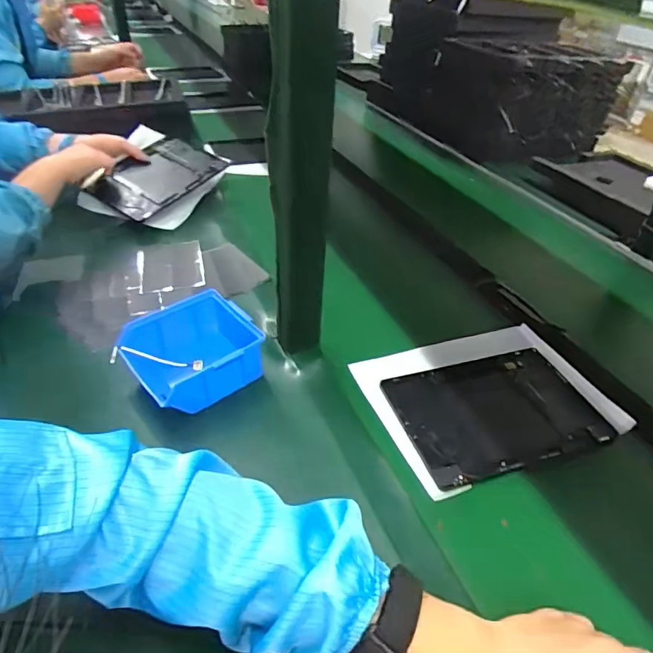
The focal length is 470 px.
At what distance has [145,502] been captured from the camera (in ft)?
0.955

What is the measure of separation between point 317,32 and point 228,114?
0.916 m

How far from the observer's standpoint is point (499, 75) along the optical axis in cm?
110.7

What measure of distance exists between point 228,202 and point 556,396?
27.44 inches

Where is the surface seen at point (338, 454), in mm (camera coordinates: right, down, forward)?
(13, 136, 497)

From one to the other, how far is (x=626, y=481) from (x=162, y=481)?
1.528ft

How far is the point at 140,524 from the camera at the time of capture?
11.23 inches

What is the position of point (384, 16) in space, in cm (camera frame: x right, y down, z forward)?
(25.2, -135.8, 205.3)

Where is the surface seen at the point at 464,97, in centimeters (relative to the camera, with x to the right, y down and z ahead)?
(36.6, -60.6, 124.0)

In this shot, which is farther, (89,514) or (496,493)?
(496,493)

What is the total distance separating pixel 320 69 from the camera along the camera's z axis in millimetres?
571

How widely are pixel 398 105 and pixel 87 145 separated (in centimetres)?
95.2

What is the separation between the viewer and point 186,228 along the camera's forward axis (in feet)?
2.696

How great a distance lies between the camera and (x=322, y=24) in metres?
0.482

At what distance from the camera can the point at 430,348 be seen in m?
0.622

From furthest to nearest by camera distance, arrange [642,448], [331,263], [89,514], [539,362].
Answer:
[331,263] > [539,362] > [642,448] > [89,514]

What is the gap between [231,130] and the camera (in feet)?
4.148

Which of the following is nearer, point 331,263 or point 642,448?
point 642,448

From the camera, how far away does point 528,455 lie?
1.669 ft

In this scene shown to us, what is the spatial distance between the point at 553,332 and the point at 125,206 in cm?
71.2

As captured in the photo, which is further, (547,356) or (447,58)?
(447,58)

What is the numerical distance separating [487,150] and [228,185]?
78.9 centimetres

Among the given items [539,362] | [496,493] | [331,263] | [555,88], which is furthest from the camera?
[555,88]
